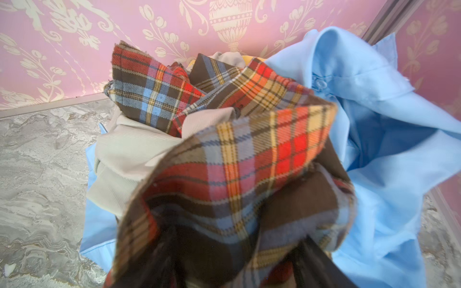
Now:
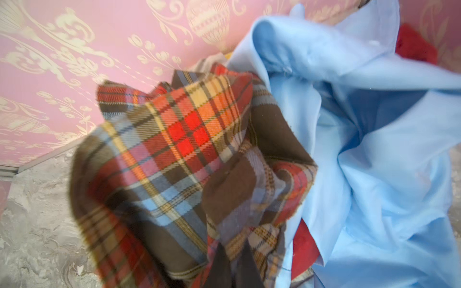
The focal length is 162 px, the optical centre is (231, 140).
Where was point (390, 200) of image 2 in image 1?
[383, 219]
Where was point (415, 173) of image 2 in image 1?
[418, 198]
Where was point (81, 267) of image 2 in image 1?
[13, 267]
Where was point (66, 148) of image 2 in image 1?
[15, 112]
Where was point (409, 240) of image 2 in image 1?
[385, 257]
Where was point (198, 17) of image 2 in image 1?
[221, 10]
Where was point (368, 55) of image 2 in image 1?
[406, 88]
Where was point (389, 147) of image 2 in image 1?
[402, 172]
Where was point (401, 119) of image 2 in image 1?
[414, 149]
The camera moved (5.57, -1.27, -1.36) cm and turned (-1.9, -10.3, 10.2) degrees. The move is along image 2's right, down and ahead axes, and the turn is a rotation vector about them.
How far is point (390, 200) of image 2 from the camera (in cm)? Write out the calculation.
Same point in image 1: (383, 219)
Lens distortion: small
Corrected for the turn = (383, 219) rotated by (1.9, 10.3, -10.2) degrees = (462, 193)
Disparity in x = 462 - 390 = 72 px
Pixels from centre = 462 - 231 = 231 px
Depth = (focal length * move right - pixels from centre * move ahead) / disparity = (162 * 5.57 - 231 * (-1.36)) / 72 = (902.34 - (-314.16)) / 72 = 1216.5 / 72 = 16.9 cm
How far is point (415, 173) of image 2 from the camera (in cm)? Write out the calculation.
Same point in image 1: (418, 198)
Lens distortion: small
Corrected for the turn = (418, 198) rotated by (1.9, 10.3, -10.2) degrees = (512, 161)
Disparity in x = 512 - 415 = 97 px
Pixels from centre = 512 - 231 = 281 px
Depth = (focal length * move right - pixels from centre * move ahead) / disparity = (162 * 5.57 - 281 * (-1.36)) / 97 = (902.34 - (-382.16)) / 97 = 1284.5 / 97 = 13.2 cm
